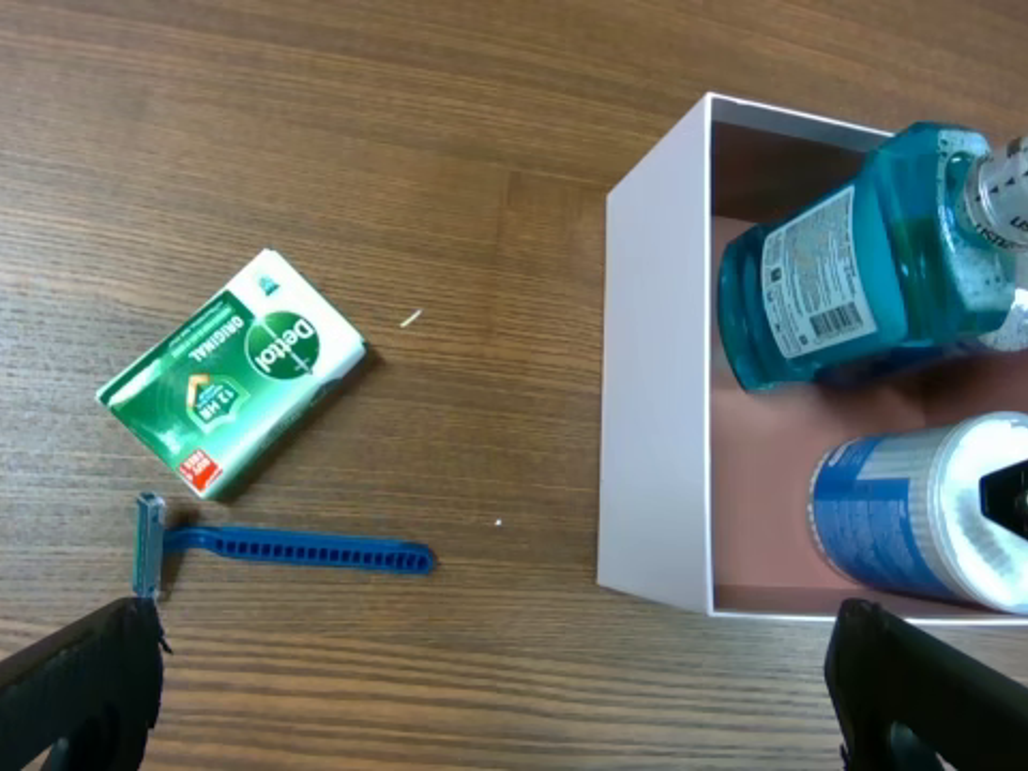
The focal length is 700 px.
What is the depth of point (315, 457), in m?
0.29
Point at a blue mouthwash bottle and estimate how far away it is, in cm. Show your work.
Location: (870, 277)
Endpoints: (899, 134), (967, 337)
Apparent span = √((967 - 899)² + (337 - 134)²) = 214 px
Physical span ≈ 7.3 cm
Distance from the camera = focal length · physical span / apparent span = 700 · 7.3 / 214 = 23.9 cm
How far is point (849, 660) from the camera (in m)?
0.09
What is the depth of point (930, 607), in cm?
27.9
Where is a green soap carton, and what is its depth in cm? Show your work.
Location: (266, 350)
Endpoints: (153, 450), (315, 291)
Apparent span = √((315 - 153)² + (450 - 291)²) = 227 px
Physical span ≈ 8.4 cm
Distance from the camera = focal length · physical span / apparent span = 700 · 8.4 / 227 = 25.9 cm
